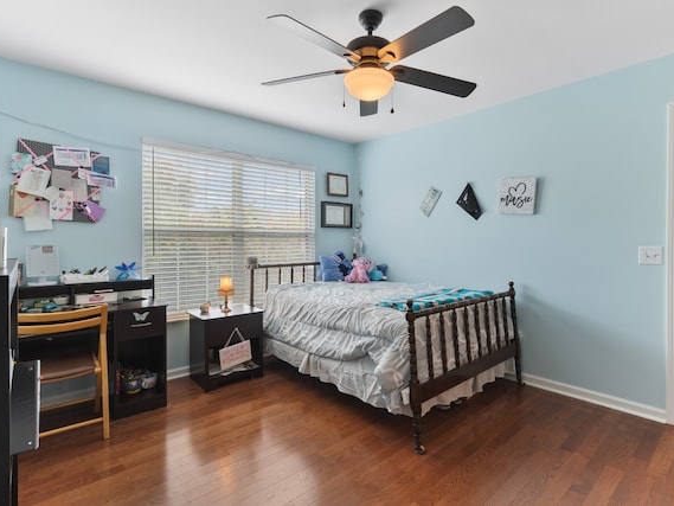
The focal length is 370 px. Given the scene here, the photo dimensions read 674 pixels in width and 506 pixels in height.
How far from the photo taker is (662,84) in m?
2.37

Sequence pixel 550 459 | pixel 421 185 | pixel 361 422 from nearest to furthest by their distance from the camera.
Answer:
pixel 550 459
pixel 361 422
pixel 421 185

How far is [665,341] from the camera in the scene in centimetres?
239

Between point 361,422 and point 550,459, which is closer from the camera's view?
point 550,459

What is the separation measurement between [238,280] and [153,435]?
5.26ft

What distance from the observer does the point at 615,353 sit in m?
2.59

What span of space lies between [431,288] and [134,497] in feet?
8.18

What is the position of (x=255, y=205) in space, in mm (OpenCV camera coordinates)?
(-810, -470, 3732)

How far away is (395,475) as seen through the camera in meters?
1.88

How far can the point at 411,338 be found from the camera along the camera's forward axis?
6.97 feet

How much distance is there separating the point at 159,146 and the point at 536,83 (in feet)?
9.80

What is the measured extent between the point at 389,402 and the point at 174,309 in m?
2.04

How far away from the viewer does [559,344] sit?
9.35 feet

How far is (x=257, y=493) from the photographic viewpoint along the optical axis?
5.77 ft

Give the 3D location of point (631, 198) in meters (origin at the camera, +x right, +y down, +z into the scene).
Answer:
(1.99, -0.37, 2.50)

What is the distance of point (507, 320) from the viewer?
116 inches

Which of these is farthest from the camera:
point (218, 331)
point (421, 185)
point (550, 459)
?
point (421, 185)

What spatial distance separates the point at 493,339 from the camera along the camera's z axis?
279 cm

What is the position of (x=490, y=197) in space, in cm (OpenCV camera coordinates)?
(134, -49, 324)

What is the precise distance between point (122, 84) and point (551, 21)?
9.53 ft

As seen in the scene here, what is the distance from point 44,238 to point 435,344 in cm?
273

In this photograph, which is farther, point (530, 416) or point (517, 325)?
point (517, 325)
